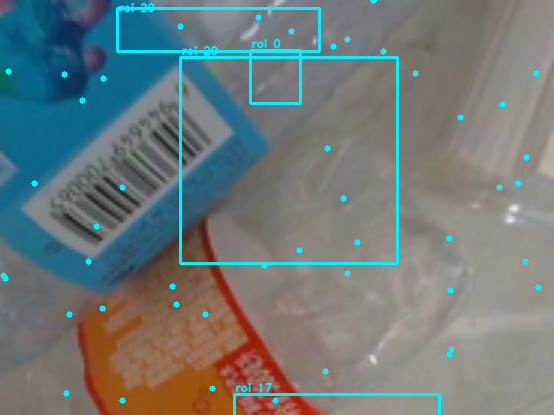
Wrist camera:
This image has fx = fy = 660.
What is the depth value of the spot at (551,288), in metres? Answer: I'd estimate 0.208 m.
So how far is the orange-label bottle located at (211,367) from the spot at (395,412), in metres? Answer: Just about 0.094 m.
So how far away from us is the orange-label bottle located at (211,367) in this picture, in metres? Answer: The depth is 0.139 m.
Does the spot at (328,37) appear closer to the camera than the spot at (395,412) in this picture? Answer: Yes.
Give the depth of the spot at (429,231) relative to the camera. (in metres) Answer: It's about 0.149 m away.
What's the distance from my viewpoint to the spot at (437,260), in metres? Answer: I'd estimate 0.145 m.
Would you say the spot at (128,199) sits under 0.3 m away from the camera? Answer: Yes.
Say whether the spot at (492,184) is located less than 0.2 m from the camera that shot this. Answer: Yes.
